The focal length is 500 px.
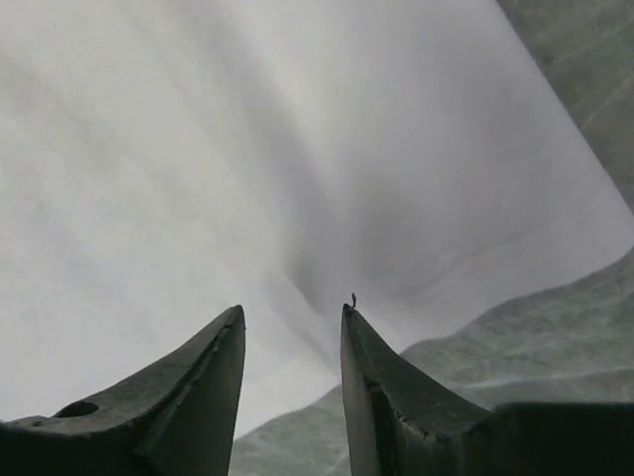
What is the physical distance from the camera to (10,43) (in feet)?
0.431

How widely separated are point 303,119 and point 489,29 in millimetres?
54

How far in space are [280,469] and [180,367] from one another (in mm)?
210

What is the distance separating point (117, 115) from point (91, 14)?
27mm

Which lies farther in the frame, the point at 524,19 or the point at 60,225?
the point at 60,225

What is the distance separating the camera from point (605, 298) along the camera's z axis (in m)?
0.191

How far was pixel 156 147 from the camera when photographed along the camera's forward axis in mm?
150

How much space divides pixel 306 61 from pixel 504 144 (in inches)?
2.50

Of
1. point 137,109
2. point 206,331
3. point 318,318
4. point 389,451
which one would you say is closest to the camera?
point 389,451

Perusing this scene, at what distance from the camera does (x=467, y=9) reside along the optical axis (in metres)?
0.126

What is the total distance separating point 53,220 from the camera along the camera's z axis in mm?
167

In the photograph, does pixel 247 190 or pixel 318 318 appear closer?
pixel 247 190

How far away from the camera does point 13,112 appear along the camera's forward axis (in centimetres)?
14.3

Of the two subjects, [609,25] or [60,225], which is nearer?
[609,25]

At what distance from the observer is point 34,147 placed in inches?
5.91

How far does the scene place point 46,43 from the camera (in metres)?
0.131

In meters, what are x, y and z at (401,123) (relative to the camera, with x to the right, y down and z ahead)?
(0.024, -0.033, 0.146)

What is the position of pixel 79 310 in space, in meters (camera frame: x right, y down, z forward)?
(-0.094, 0.029, 0.194)

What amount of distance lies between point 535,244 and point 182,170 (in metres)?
0.122

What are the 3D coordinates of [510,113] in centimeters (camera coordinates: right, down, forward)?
(5.5, -3.6, 14.4)

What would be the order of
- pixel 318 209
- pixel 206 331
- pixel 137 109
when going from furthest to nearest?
pixel 318 209
pixel 137 109
pixel 206 331

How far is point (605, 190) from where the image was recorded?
16.0 cm

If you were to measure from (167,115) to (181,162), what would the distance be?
1.5 cm
